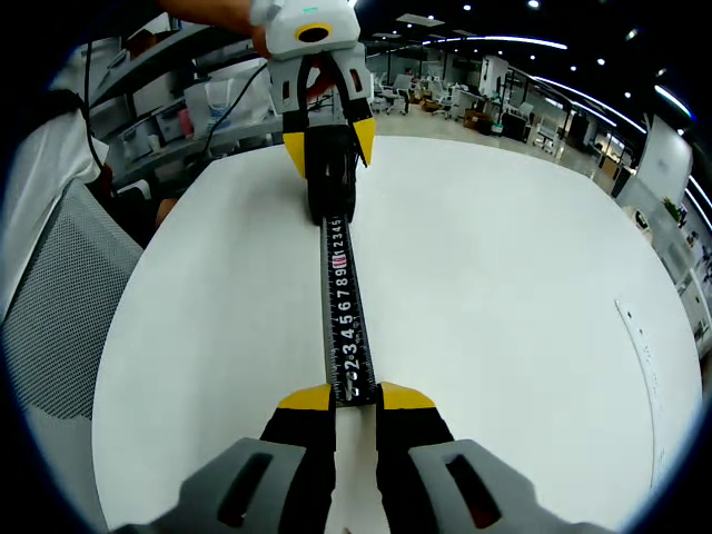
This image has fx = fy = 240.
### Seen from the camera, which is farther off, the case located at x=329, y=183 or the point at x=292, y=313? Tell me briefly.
The case located at x=329, y=183 is more distant.

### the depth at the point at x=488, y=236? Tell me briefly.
The depth is 8.8 inches.

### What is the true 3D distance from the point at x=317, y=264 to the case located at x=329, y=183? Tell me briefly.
Around 2.8 inches.

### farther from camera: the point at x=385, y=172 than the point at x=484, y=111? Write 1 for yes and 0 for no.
0

